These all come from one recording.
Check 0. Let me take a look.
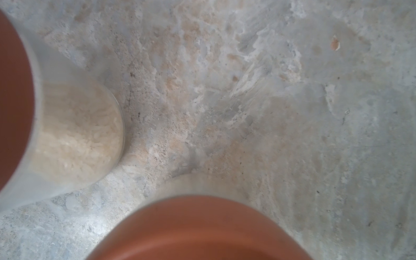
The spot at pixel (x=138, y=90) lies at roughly 154 mm from the camera.
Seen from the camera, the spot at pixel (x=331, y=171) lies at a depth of 155 mm.
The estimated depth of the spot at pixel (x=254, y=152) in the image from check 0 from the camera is 154 mm.
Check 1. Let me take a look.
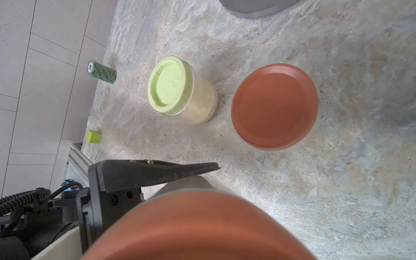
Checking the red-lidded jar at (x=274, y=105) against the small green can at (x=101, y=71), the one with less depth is the red-lidded jar.
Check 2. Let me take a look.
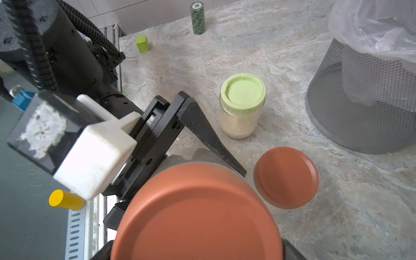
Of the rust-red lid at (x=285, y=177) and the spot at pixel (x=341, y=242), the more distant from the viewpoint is the spot at pixel (x=341, y=242).
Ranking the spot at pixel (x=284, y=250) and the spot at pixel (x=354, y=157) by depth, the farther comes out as the spot at pixel (x=354, y=157).
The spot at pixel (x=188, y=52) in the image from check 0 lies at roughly 160 mm from the camera.
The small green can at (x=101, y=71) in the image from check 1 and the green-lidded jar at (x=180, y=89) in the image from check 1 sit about 370 mm from each other.
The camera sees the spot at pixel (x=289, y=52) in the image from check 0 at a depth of 164 mm.
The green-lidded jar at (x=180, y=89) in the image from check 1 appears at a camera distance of 255 mm.
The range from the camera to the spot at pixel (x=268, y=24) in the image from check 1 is 324 mm.
